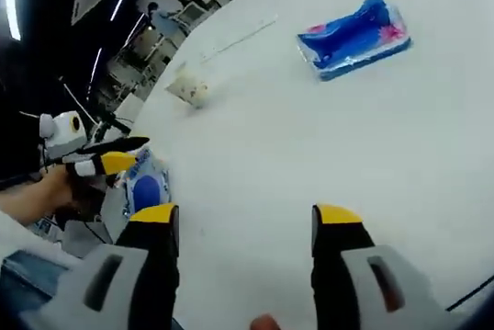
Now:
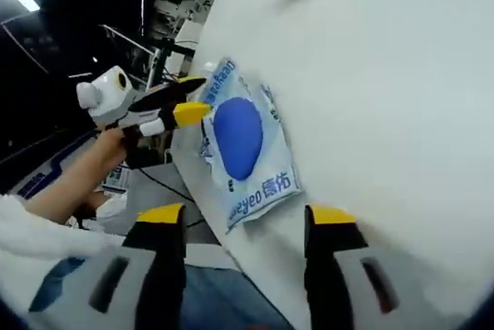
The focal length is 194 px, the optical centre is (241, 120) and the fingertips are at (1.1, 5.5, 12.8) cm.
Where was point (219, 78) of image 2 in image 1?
[139, 161]
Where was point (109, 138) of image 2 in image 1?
[55, 174]
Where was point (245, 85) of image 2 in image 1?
[154, 168]
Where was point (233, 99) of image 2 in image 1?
[146, 177]
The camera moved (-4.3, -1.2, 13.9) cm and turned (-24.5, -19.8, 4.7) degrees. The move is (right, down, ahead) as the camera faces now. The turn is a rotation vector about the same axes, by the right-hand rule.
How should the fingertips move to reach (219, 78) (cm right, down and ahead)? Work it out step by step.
Same point in image 1: (139, 161)
Lens distortion: too large to triangulate
Depth by eye ≈ 27.9 cm
Right of the camera = (x - centre x) × depth / focal length = (219 - 241) × 27.9 / 194 = -3.2 cm
Down from the camera = (y - centre y) × depth / focal length = (78 - 120) × 27.9 / 194 = -6.0 cm
Offset = (right, down, depth) - fingertips = (-3.2, -6.0, 27.9) - (1.1, 5.5, 12.8) = (-4.3, -11.5, 15.1) cm
Is that point where the fingertips would close? no
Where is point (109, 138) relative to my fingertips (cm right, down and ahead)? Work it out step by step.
Same point in image 1: (55, 174)
Lens distortion: too large to triangulate
Depth by eye ≈ 24.9 cm
Right of the camera ≈ -20.4 cm
Down from the camera ≈ 2.8 cm
Offset = (right, down, depth) - fingertips = (-20.4, 2.8, 24.9) - (1.1, 5.5, 12.8) = (-21.5, -2.7, 12.1) cm
Is that point where the fingertips would close? no
